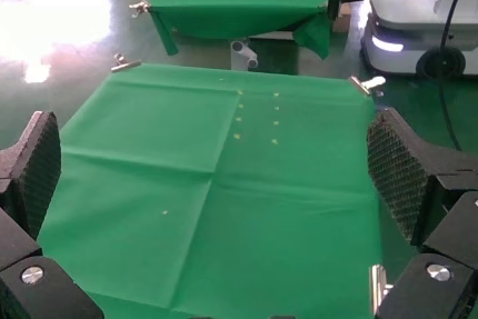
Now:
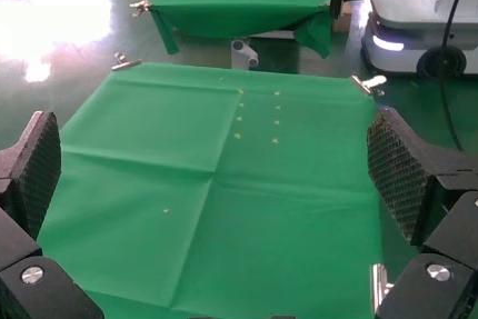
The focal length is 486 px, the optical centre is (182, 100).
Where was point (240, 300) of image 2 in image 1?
[240, 301]
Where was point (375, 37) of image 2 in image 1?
[374, 38]
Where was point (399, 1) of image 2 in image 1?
[398, 2]
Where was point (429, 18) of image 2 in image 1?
[428, 19]
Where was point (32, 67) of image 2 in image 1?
[32, 68]
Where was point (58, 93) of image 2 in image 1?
[57, 94]
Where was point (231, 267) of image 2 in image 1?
[231, 268]
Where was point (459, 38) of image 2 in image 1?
[458, 39]
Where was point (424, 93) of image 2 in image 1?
[423, 94]
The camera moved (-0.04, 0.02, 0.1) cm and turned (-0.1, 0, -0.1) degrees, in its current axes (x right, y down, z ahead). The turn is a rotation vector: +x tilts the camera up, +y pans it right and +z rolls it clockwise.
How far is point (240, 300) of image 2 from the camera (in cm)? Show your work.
In image 1: (240, 301)
Lens distortion: small
Corrected for the turn = (240, 301) rotated by (0.1, 0, 0.1) degrees = (240, 300)
Disparity in x = 240 − 240 = 0 px, too small to triangulate
Estimated depth ≈ 62.5 cm
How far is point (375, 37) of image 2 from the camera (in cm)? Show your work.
In image 1: (374, 38)
Lens distortion: small
Corrected for the turn = (374, 38) rotated by (0.1, 0, 0.1) degrees = (374, 37)
Disparity in x = 374 − 375 = -1 px, too small to triangulate
Estimated depth ≈ 221.9 cm
